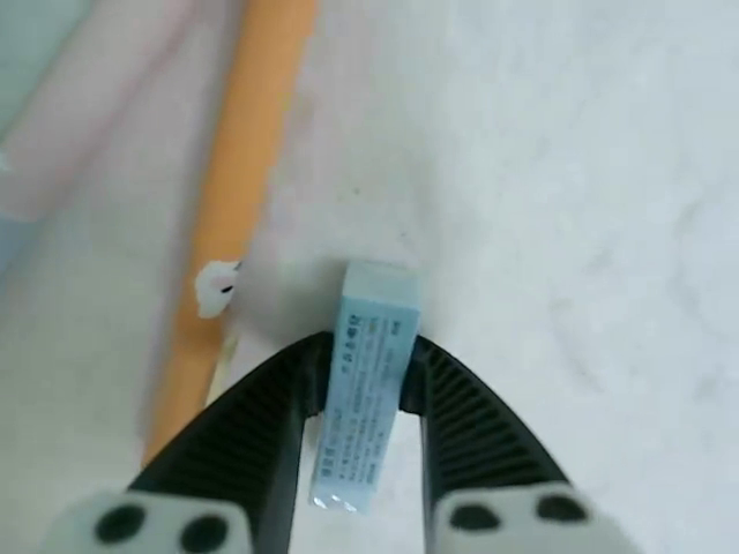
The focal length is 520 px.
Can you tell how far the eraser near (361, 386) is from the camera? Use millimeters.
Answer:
125 millimeters
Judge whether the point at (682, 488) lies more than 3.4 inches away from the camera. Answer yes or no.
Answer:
yes
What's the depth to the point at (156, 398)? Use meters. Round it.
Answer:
0.15 meters
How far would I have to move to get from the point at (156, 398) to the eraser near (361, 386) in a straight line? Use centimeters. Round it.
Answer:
7 centimeters
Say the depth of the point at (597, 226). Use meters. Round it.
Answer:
0.13 meters
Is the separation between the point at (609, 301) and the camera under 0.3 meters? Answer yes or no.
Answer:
yes
